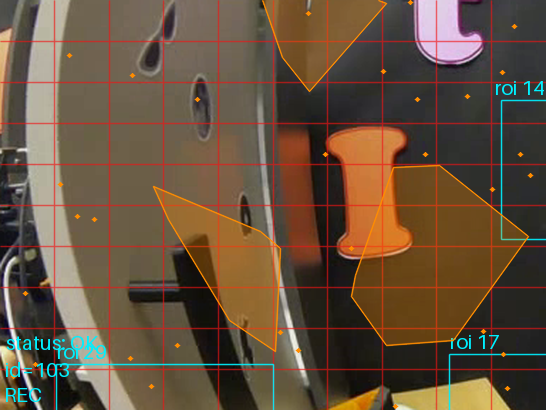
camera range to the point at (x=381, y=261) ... 93.9 cm
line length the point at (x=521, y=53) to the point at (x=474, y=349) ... 80.1 cm
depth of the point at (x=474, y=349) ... 93.9 cm
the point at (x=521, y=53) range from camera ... 86.4 cm
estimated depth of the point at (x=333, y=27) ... 90.8 cm
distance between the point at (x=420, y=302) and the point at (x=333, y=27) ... 70.0 cm
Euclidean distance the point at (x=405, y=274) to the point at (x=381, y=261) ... 6.3 cm
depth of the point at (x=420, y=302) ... 94.2 cm
